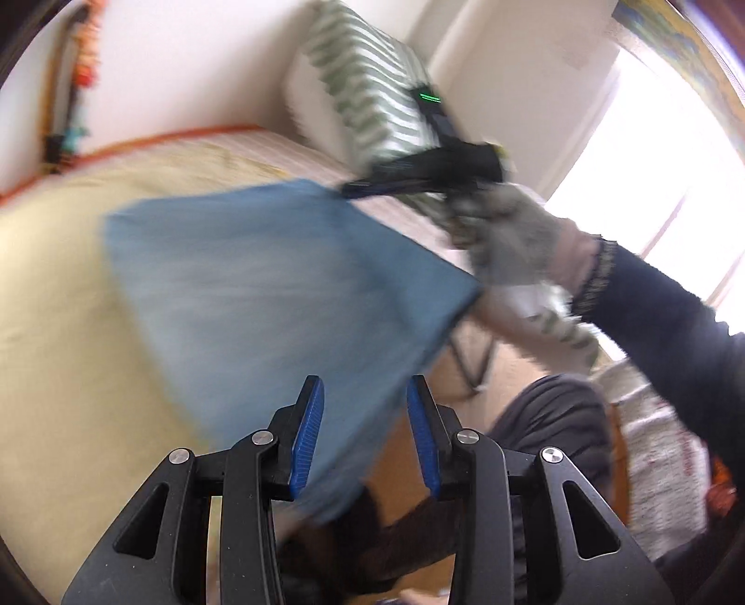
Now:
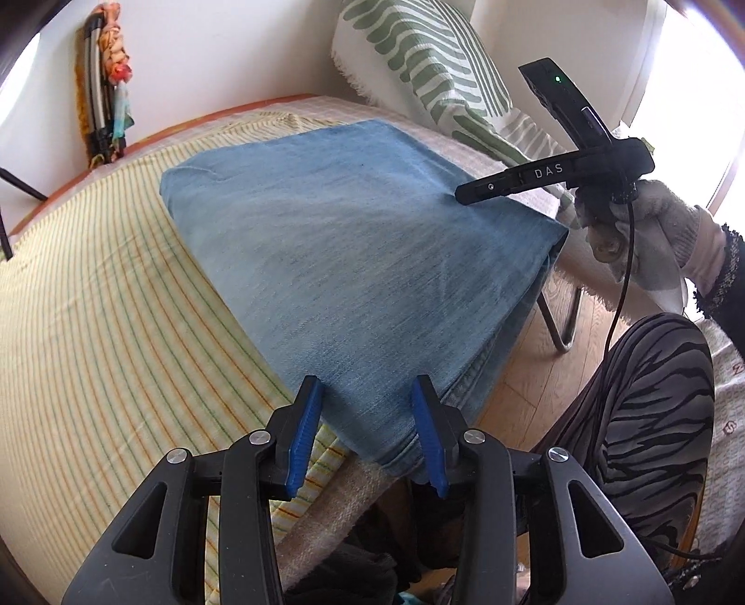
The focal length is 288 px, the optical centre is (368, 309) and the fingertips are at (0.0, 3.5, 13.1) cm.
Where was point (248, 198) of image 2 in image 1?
[180, 258]
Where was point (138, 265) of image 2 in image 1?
[78, 306]
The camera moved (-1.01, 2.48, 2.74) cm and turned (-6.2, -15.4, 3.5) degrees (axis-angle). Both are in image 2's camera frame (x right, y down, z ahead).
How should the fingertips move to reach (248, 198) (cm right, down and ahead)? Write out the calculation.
Same point in image 1: (180, 258)
Lens distortion: too large to triangulate
Estimated depth ≈ 16.3 cm
Right of the camera ≈ -7.7 cm
Down from the camera ≈ -7.1 cm
Offset = (right, down, depth) − fingertips = (-7.7, -7.1, 16.3) − (0.0, 3.5, 13.1) = (-7.7, -10.6, 3.2) cm
Would closing now pinch that exact spot? no
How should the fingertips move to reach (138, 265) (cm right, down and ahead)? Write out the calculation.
Same point in image 1: (78, 306)
Lens distortion: too large to triangulate
Estimated depth ≈ 15.6 cm
Right of the camera ≈ -16.6 cm
Down from the camera ≈ -3.1 cm
Offset = (right, down, depth) − fingertips = (-16.6, -3.1, 15.6) − (0.0, 3.5, 13.1) = (-16.6, -6.6, 2.5) cm
Would closing now pinch that exact spot? no
